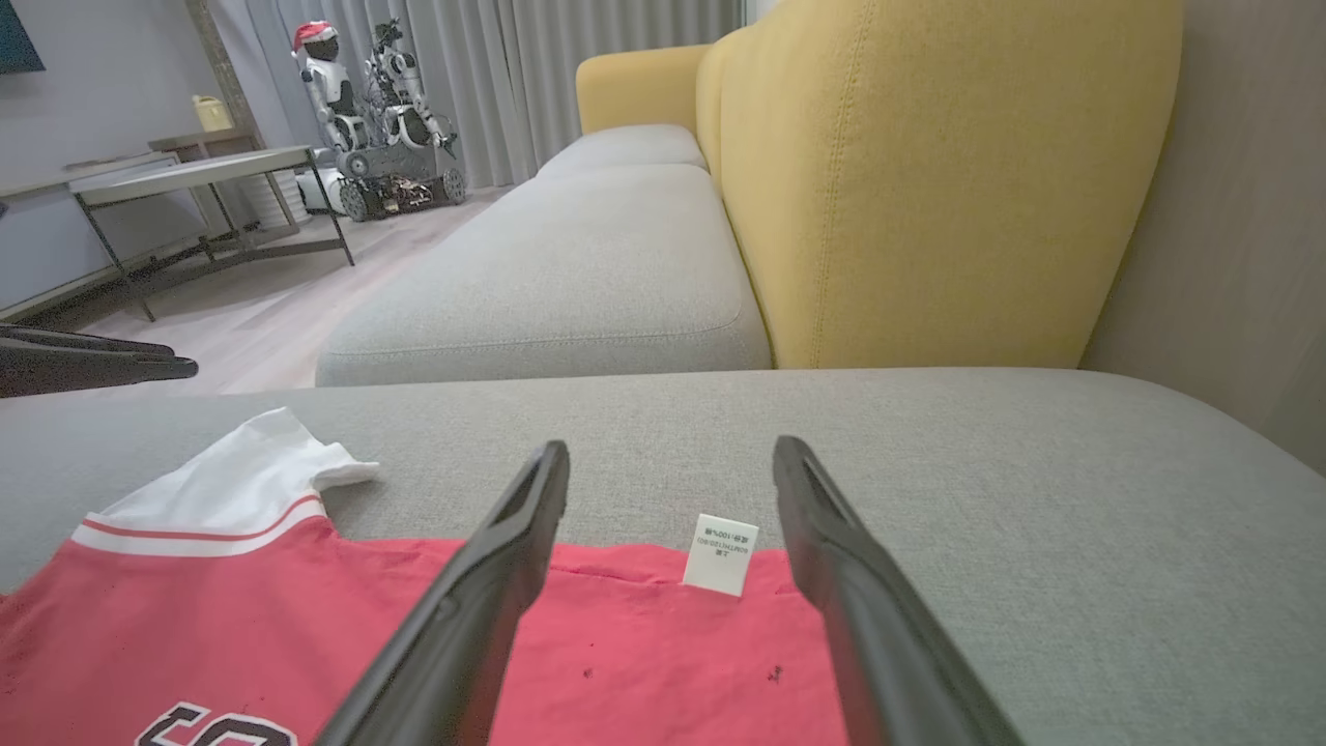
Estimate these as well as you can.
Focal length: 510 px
The small white label is how far from the camera? Tell me briefly. (Use 'absent' if it's out of view.)
Roughly 8.6 in from the viewpoint.
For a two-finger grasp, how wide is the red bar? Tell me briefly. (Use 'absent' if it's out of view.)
absent
